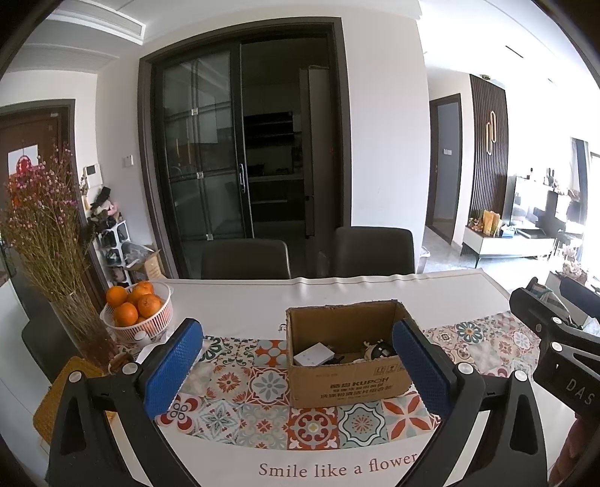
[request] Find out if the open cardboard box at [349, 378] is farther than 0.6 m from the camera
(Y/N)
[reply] N
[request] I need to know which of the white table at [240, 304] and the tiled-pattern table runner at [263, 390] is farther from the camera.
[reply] the white table
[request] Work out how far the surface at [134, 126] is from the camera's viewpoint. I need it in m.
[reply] 1.273 m
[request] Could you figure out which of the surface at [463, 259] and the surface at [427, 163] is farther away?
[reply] the surface at [463, 259]
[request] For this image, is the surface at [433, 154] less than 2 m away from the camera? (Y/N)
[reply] N
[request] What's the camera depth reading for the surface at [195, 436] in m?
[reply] 0.310 m
